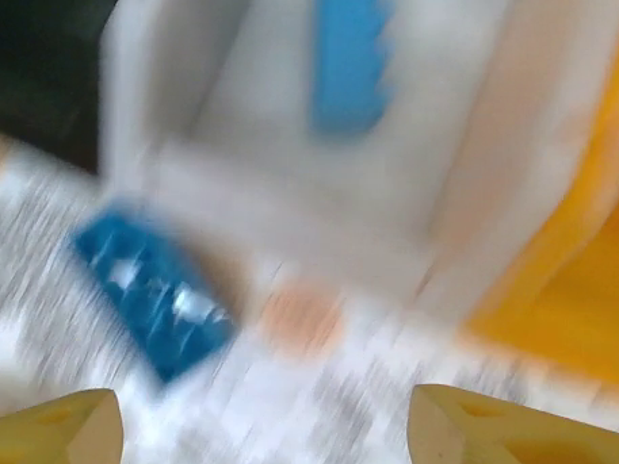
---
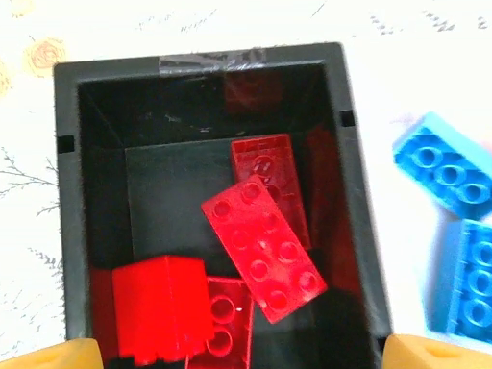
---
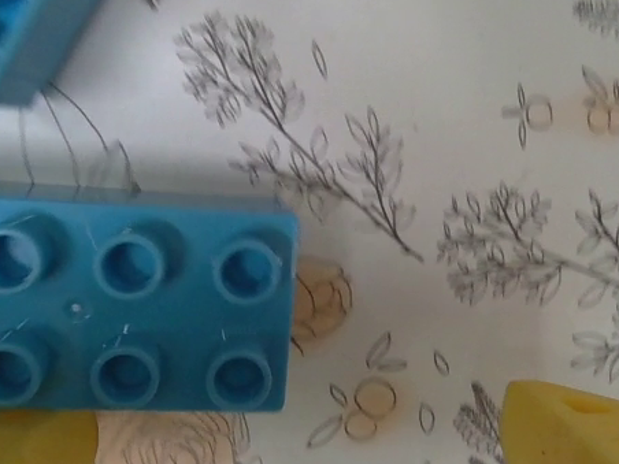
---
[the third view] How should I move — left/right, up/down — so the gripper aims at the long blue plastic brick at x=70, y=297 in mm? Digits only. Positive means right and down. [-33, -28]
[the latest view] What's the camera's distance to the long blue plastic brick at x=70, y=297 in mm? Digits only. 75
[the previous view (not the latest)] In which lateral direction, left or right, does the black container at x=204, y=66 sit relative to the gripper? left
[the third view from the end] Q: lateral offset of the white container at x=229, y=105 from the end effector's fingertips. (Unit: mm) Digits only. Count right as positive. -12
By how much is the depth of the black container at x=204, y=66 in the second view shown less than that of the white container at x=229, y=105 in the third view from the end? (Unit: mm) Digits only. 59
